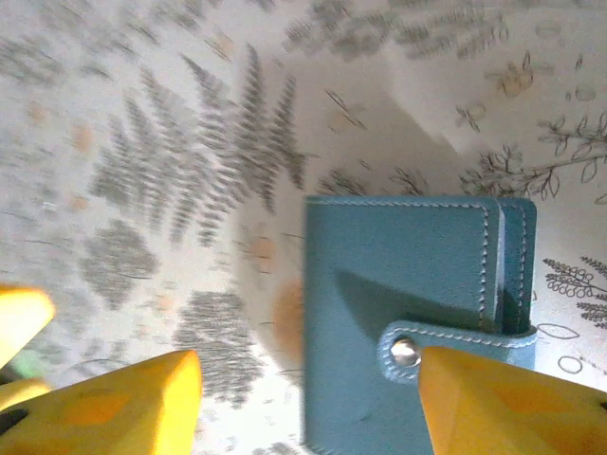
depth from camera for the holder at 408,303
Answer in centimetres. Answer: 12.2
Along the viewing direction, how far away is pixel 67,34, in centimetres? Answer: 23.6
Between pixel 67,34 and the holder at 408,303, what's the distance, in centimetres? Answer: 26.6
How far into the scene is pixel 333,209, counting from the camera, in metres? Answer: 0.136
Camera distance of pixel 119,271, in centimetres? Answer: 22.9
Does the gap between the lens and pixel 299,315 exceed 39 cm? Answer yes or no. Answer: no
